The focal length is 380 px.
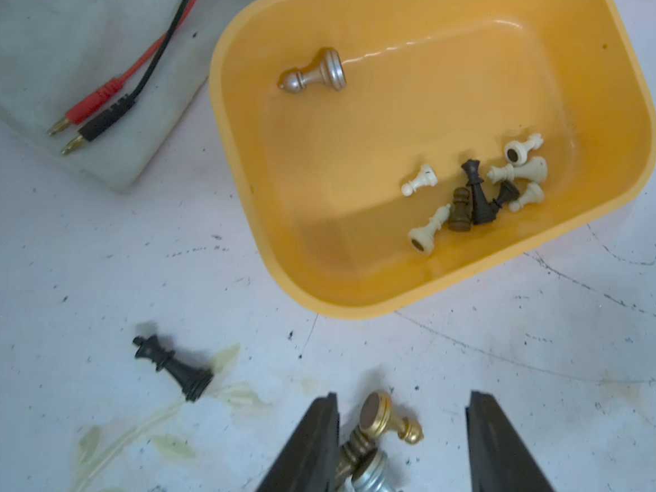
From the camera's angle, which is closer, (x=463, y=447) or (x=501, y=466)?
(x=501, y=466)

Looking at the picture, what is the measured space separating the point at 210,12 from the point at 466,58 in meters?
0.175

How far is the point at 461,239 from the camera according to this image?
24.6 centimetres

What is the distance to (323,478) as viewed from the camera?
8.8cm

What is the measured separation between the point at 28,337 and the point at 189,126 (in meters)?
0.140

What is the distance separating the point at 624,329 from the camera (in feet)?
0.825

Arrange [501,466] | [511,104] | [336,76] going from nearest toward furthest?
[501,466] → [336,76] → [511,104]

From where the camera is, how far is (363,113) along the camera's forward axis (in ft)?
0.828

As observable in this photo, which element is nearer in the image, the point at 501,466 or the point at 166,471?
the point at 501,466

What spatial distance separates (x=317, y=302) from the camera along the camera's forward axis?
0.187 metres

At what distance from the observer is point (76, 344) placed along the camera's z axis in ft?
0.831

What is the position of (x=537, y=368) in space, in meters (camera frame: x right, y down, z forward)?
(0.148, 0.081, 0.251)

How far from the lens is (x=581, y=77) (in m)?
0.229

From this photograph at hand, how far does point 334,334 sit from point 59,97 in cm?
20.7

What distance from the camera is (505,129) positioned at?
25.2 cm

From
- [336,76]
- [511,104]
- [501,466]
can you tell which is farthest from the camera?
[511,104]

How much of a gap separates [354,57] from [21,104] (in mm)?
193

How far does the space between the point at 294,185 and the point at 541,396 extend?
217 mm

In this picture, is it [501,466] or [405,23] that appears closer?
[501,466]

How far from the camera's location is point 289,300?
25.4cm

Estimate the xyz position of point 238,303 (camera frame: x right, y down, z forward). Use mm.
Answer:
(-52, 31, 254)

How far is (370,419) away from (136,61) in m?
0.248

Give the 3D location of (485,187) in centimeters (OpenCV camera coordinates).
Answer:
(11.2, -3.9, 25.0)
